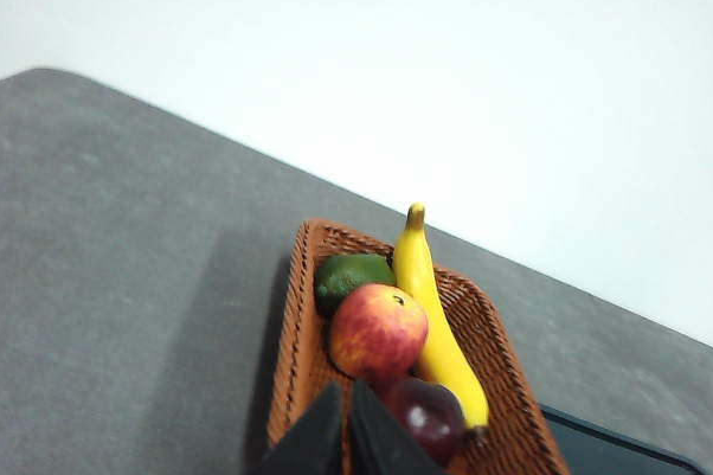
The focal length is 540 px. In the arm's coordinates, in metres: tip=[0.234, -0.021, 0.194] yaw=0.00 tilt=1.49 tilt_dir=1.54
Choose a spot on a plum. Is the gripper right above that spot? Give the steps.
Plum: at (428, 417)
Spot straight below the gripper: below the picture
Offset right in the picture ≈ 0.095 m
Offset up in the picture ≈ 0.146 m
Picture right, in the arm's axes = (cos(yaw), sin(yaw)) = (cos(0.00), sin(0.00)) = (1.000, 0.000)
Picture up, in the arm's axes = (-sin(yaw), cos(yaw)) = (0.000, 1.000)
Move = offset right × picture right + offset up × picture up = 0.095 × (1.000, 0.000) + 0.146 × (0.000, 1.000) = (0.095, 0.146) m
Target = tip + move = (0.234, -0.021) + (0.095, 0.146) = (0.329, 0.125) m
Length of the move = √(0.095² + 0.146²) = 0.174 m
Lined up (within 0.02 m)? 0.174 ≥ 0.02, so no
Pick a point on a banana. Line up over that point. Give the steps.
Banana: at (438, 326)
Spot straight below the gripper: below the picture
Offset right in the picture ≈ 0.126 m
Offset up in the picture ≈ 0.271 m
Picture right, in the arm's axes = (cos(yaw), sin(yaw)) = (cos(0.00), sin(0.00)) = (1.000, 0.000)
Picture up, in the arm's axes = (-sin(yaw), cos(yaw)) = (0.000, 1.000)
Move = offset right × picture right + offset up × picture up = 0.126 × (1.000, 0.000) + 0.271 × (0.000, 1.000) = (0.126, 0.271) m
Target = tip + move = (0.234, -0.021) + (0.126, 0.271) = (0.360, 0.250) m
Length of the move = √(0.126² + 0.271²) = 0.299 m
Lined up before the move (within 0.02 m)? 0.299 ≥ 0.02, so no
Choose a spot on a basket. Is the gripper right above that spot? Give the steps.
Basket: at (302, 339)
Spot straight below the gripper: below the picture
Offset right in the picture ≈ 0.015 m
Offset up in the picture ≈ 0.180 m
Picture right, in the arm's axes = (cos(yaw), sin(yaw)) = (cos(0.00), sin(0.00)) = (1.000, 0.000)
Picture up, in the arm's axes = (-sin(yaw), cos(yaw)) = (0.000, 1.000)
Move = offset right × picture right + offset up × picture up = 0.015 × (1.000, 0.000) + 0.180 × (0.000, 1.000) = (0.015, 0.180) m
Target = tip + move = (0.234, -0.021) + (0.015, 0.180) = (0.249, 0.159) m
Length of the move = √(0.015² + 0.180²) = 0.181 m
Lined up (within 0.02 m)? 0.181 ≥ 0.02, so no
